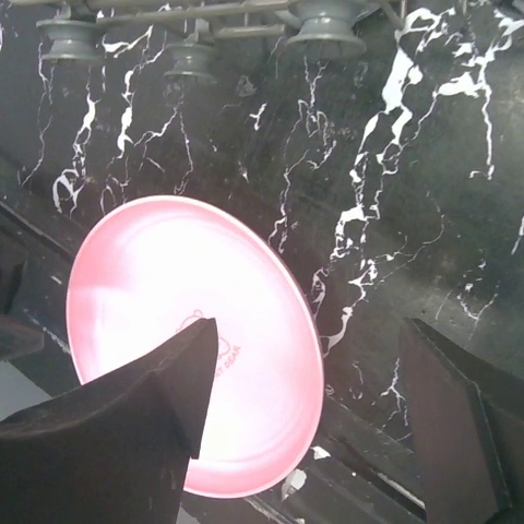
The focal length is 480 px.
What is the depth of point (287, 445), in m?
0.285
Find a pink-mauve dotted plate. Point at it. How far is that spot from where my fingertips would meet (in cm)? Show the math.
Where the fingertips would meet: at (289, 323), depth ≈ 14.9 cm
Pink-mauve dotted plate: at (173, 266), depth ≈ 31.6 cm
Forward = object depth − fingertip depth = 31.6 − 14.9 = 16.7 cm
Right of the fingertips ≈ -8.6 cm
Down from the fingertips ≈ -1.8 cm
Total distance = √(forward² + right² + down²) = √(16.7² + (-8.6)² + (-1.8)²) = 18.9 cm
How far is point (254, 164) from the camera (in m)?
0.284
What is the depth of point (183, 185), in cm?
30.7
